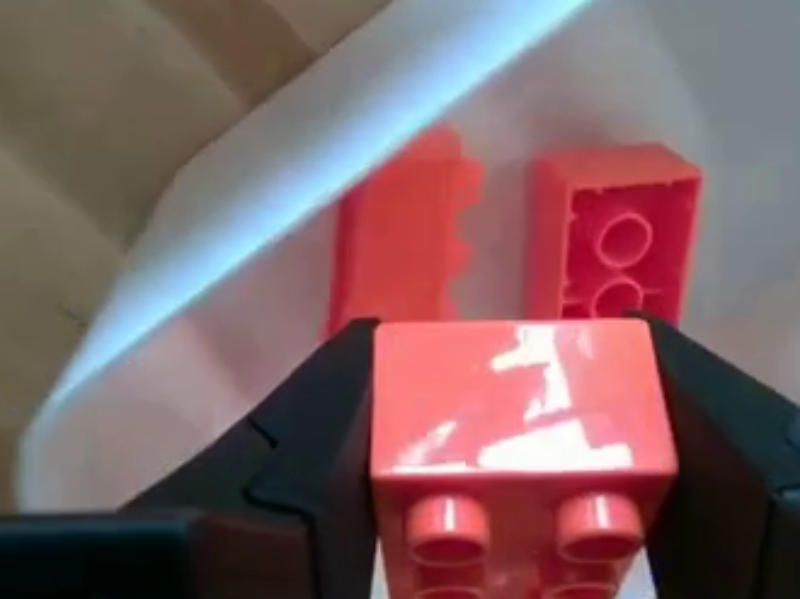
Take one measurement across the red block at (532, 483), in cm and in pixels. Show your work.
Real size ≈ 3.0 cm
Edges: (374, 486), (670, 482)
Size in pixels = sqrt((670 - 374)^2 + (486 - 482)^2) = 296 px
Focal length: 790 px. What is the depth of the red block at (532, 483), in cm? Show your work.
Depth = focal length * real size / size in pixels = 790 * 3.0 / 296 = 8.0 cm
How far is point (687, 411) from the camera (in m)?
0.078
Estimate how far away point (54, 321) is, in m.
0.182
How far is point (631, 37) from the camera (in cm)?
17.9
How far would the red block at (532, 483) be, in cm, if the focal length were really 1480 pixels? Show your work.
Depth = focal length * real size / size in pixels = 1480 * 3.0 / 296 = 15.0 cm
